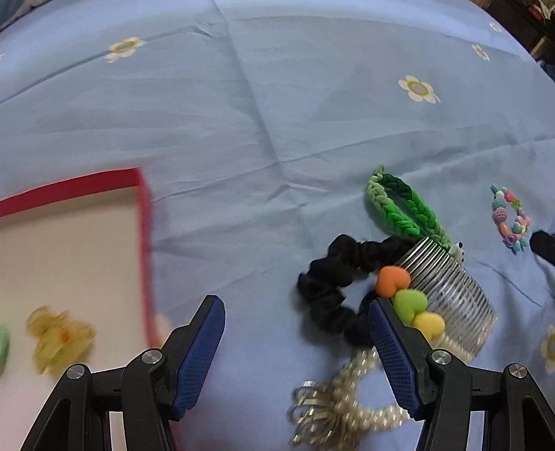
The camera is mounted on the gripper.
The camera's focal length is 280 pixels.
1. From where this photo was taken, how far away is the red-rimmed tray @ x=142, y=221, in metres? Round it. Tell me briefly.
In camera coordinates, the red-rimmed tray @ x=142, y=221 has a depth of 0.14 metres.
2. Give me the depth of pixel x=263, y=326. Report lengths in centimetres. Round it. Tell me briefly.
The range from the camera to pixel x=263, y=326 is 15 centimetres.
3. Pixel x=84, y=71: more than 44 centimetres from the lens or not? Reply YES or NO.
NO.
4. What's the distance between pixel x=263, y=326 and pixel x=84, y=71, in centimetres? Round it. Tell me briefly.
In the real scene, pixel x=263, y=326 and pixel x=84, y=71 are separated by 31 centimetres, point to point.
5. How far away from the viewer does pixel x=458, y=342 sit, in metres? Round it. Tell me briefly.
Pixel x=458, y=342 appears at a camera distance of 0.13 metres.
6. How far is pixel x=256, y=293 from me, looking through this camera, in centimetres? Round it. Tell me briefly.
The z-distance from the camera to pixel x=256, y=293 is 16 centimetres.
